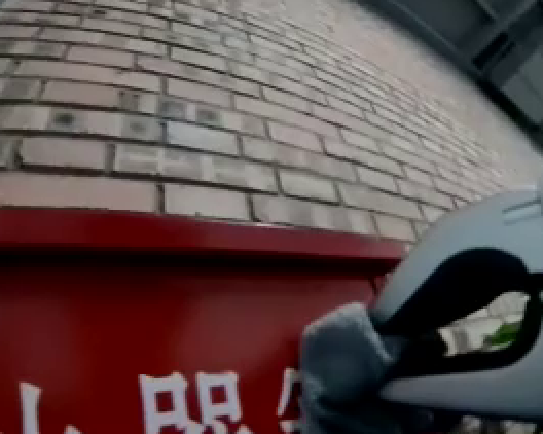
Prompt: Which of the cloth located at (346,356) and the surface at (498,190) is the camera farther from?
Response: surface at (498,190)

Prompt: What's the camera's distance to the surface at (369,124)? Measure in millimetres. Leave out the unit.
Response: 785

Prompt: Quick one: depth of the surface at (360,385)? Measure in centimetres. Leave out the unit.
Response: 11

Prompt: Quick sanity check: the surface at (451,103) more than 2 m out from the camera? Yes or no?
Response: no

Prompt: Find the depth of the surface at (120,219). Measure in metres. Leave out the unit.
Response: 0.13

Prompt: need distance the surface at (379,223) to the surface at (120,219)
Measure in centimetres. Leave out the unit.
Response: 52

